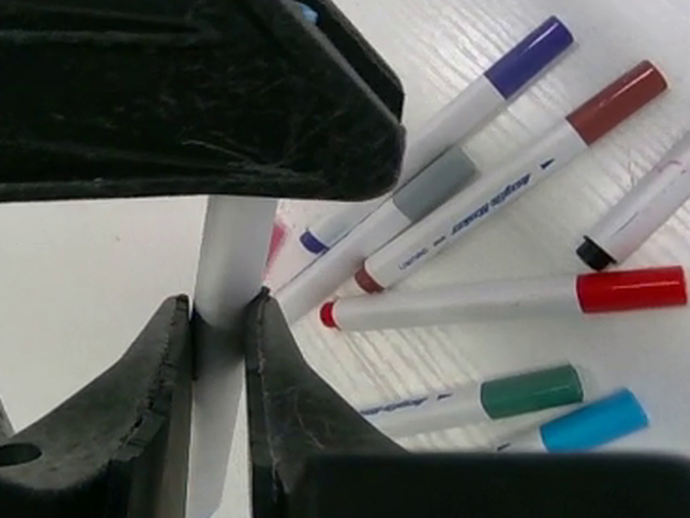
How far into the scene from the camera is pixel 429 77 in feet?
0.92

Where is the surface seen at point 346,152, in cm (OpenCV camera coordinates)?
(0.0, -1.6, 10.9)

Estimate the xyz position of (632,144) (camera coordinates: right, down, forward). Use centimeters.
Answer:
(9.2, -3.7, 24.9)

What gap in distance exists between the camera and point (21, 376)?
36.1 centimetres

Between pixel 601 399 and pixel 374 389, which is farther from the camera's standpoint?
pixel 374 389

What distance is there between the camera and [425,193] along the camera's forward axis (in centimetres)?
27.2

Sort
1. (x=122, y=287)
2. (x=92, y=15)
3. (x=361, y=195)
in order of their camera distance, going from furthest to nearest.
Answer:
(x=122, y=287) > (x=361, y=195) > (x=92, y=15)

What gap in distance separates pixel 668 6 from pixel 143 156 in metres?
0.21

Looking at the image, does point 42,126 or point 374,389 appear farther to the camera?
point 374,389

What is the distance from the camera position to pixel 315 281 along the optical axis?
0.943 feet

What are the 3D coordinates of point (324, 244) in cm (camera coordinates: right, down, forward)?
(-0.8, -0.6, 28.8)

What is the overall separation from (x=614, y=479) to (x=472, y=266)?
23.6 cm

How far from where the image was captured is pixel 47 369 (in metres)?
0.35

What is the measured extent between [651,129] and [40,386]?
291 mm

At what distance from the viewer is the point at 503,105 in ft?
0.88

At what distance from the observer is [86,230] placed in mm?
352

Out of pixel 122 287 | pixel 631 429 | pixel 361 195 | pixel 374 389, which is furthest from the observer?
pixel 122 287

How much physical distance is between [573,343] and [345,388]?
0.08 meters

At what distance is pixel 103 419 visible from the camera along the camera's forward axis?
83mm

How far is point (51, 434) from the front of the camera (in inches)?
3.09

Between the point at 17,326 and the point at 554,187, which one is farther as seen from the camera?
the point at 17,326

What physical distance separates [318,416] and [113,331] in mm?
272

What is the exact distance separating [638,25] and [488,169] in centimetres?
6.6
